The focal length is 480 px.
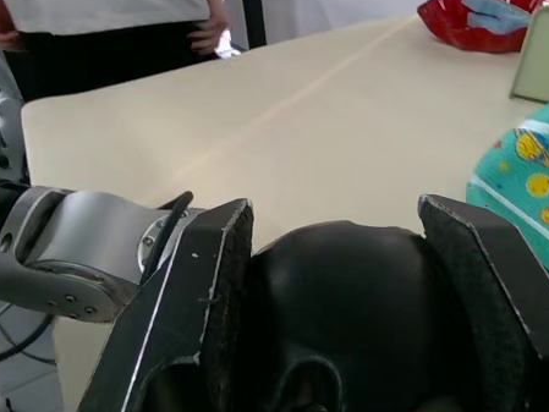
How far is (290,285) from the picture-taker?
0.08m

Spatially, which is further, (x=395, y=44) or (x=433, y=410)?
(x=395, y=44)

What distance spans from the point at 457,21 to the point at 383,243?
71.8 centimetres

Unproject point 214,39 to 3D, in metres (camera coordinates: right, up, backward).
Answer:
(-0.117, 0.326, -0.926)

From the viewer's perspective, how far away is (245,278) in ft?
0.28

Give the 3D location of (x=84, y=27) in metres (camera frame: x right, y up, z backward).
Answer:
(-0.331, 0.312, -0.828)

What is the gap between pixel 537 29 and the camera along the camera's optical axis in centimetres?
44.7

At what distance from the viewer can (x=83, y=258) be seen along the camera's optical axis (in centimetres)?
22.9

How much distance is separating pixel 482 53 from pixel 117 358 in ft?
2.31

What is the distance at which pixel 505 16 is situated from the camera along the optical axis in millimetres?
599

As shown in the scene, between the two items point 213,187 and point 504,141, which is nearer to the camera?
point 504,141

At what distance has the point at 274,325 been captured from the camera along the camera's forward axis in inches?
2.90

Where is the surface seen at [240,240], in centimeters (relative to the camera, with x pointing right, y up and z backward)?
(-0.6, -0.6, -8.4)

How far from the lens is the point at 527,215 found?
9.26 inches

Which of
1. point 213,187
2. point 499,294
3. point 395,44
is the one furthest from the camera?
point 395,44

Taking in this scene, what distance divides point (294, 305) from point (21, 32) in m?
0.94

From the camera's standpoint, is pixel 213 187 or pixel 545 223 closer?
pixel 545 223

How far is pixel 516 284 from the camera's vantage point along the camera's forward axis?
6.3 cm

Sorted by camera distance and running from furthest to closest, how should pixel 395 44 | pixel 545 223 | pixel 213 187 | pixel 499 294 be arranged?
pixel 395 44 → pixel 213 187 → pixel 545 223 → pixel 499 294

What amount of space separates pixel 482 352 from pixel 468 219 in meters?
0.02

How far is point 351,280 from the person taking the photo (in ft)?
0.25

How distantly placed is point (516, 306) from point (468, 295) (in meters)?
0.01

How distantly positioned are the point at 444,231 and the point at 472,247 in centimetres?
1.2
